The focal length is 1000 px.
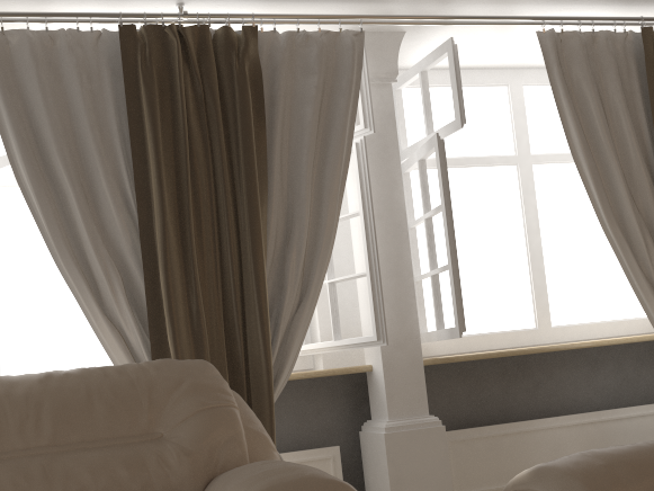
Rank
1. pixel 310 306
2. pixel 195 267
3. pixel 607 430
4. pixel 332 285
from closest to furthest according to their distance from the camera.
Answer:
pixel 195 267, pixel 310 306, pixel 332 285, pixel 607 430

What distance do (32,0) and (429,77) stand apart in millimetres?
2233

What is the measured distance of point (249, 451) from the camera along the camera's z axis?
310 cm

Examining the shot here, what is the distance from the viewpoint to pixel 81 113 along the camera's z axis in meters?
3.81

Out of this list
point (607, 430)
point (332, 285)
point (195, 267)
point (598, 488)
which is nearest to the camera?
point (598, 488)

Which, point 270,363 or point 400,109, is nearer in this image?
point 270,363

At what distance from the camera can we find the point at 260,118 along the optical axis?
157 inches

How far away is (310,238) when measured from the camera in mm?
4112

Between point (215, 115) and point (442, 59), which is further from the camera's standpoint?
point (442, 59)

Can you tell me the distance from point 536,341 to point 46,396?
305cm

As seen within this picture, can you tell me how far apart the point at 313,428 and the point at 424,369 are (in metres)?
0.65

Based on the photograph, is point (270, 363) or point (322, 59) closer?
point (270, 363)

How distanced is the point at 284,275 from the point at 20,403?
136 centimetres

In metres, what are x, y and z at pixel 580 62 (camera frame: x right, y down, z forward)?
(1.14, -0.82, 4.60)

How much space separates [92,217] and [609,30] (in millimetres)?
2515

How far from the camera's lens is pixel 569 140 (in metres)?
4.55

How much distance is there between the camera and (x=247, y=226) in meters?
3.88

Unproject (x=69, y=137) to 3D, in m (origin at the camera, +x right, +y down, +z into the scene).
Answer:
(-0.98, -0.41, 3.81)

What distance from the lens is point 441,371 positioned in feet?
16.3

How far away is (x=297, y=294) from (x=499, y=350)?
138cm

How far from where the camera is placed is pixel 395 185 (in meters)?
4.62

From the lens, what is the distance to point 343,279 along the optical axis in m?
4.50

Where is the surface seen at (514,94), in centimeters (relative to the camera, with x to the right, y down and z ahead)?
(100, -81, 546)
